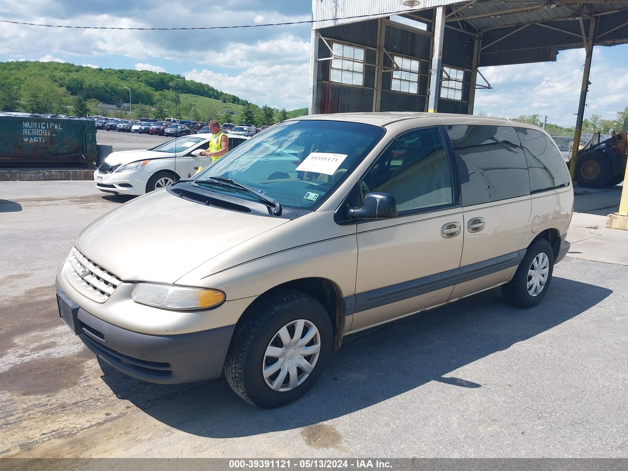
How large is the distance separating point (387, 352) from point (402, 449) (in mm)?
1225

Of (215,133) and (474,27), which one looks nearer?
(215,133)

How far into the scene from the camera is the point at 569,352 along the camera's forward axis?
13.5ft

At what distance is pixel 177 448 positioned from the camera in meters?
2.70

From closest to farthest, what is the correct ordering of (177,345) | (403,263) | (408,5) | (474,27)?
(177,345) < (403,263) < (408,5) < (474,27)

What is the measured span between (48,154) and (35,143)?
46cm

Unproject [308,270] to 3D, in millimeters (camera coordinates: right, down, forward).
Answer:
(-36, 212, 3051)

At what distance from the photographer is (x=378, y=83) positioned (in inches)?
840

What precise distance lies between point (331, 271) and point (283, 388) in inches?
30.6

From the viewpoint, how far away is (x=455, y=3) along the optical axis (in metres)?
12.6

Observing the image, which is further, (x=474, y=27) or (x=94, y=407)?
(x=474, y=27)

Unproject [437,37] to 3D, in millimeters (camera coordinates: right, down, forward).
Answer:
(3240, -5197, 13180)

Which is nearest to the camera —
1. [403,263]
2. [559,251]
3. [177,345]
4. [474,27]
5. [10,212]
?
[177,345]

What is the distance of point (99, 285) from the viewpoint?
2932 mm

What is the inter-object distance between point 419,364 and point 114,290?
2.24 metres

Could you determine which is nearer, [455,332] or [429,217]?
[429,217]

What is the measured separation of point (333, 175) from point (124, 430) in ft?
6.62

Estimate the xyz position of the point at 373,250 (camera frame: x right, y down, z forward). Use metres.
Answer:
(0.40, 0.10, 3.38)

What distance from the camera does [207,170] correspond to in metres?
4.25

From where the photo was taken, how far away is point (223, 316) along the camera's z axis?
2.74 m

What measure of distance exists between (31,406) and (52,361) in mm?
612

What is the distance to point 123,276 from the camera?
279 cm

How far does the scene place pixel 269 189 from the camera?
3535mm
